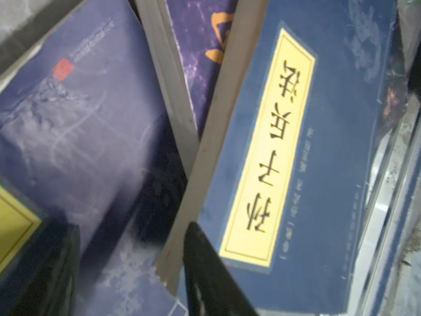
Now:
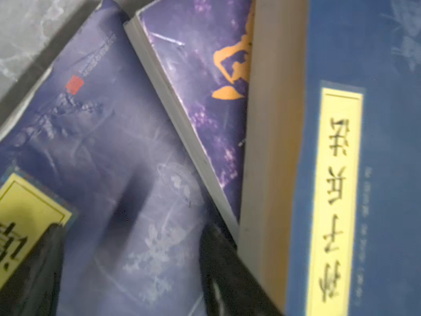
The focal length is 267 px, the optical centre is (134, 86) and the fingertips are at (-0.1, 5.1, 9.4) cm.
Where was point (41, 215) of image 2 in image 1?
[5, 221]
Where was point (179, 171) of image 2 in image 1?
[161, 178]
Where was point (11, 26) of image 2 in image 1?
out of view
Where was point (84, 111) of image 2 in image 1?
[69, 101]
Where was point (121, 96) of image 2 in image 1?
[112, 90]
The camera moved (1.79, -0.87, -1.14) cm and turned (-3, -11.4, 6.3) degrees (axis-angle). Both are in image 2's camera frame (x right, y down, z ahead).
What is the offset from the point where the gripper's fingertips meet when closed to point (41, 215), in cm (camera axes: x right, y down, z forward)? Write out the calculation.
Match in image 1: (5, 221)
Lens distortion: small
With the camera's turn undone = (5, 221) rotated by (3, 11.4, -6.3) degrees = (81, 205)
Disparity in x = 81 - 41 = 40 px
Pixels from centre = 81 - 134 = -53 px
Depth = (focal length × move right - pixels from centre × move ahead) / disparity = (267 × 1.79 - (-53) × (-1.14)) / 40 = (477.93 - 60.42) / 40 = 417.51 / 40 = 10.4 cm
Right of the camera ≈ -3.6 cm
Down from the camera ≈ 4.7 cm
From the fingertips = (right, down, depth) - fingertips = (-3.6, 4.7, 10.4) - (-0.1, 5.1, 9.4) = (-3.5, -0.4, 1.0) cm
Is that point where the fingertips would close? maybe
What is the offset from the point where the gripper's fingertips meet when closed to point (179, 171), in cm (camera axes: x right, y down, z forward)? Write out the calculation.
Match in image 1: (161, 178)
Lens distortion: small
With the camera's turn undone = (161, 178) rotated by (3, 11.4, -6.3) degrees = (225, 160)
Disparity in x = 225 - 179 = 46 px
Pixels from centre = 225 - 134 = 91 px
Depth = (focal length × move right - pixels from centre × move ahead) / disparity = (267 × 1.79 - 91 × (-1.14)) / 46 = (477.93 - (-103.74)) / 46 = 581.67 / 46 = 12.6 cm
Right of the camera ≈ 2.2 cm
Down from the camera ≈ 3.8 cm
From the fingertips = (right, down, depth) - fingertips = (2.2, 3.8, 12.6) - (-0.1, 5.1, 9.4) = (2.3, -1.3, 3.2) cm
Is that point where the fingertips would close? no
